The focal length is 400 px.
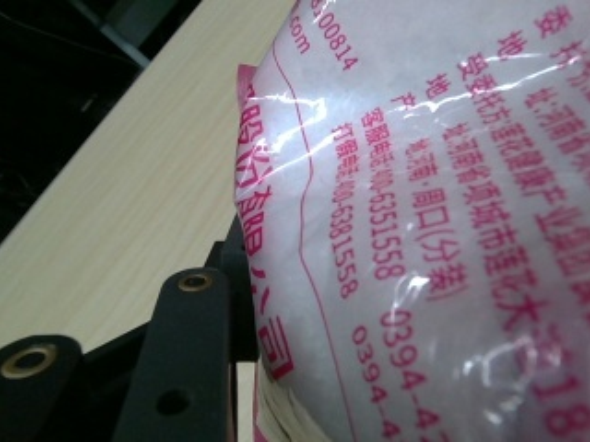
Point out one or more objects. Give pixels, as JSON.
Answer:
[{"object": "bag", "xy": [476, 229]}]

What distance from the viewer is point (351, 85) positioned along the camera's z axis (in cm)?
9.9

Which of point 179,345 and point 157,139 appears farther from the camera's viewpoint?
point 157,139

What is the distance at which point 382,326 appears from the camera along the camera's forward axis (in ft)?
0.197

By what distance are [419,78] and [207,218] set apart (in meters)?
0.211

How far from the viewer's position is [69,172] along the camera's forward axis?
439 millimetres

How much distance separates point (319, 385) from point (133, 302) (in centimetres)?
25.0

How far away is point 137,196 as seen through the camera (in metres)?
0.342

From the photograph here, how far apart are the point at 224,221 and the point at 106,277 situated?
0.386 ft

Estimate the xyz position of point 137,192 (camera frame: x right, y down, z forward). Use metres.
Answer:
(-0.133, -0.024, 0.344)

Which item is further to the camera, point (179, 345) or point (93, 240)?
point (93, 240)

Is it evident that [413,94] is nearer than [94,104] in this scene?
Yes

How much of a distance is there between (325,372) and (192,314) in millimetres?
26

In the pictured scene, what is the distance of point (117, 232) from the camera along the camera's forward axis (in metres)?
0.335

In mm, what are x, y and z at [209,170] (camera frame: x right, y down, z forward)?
(-64, -38, 303)

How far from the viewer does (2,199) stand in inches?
57.05

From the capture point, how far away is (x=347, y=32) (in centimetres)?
9.9

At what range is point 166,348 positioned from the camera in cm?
6.5
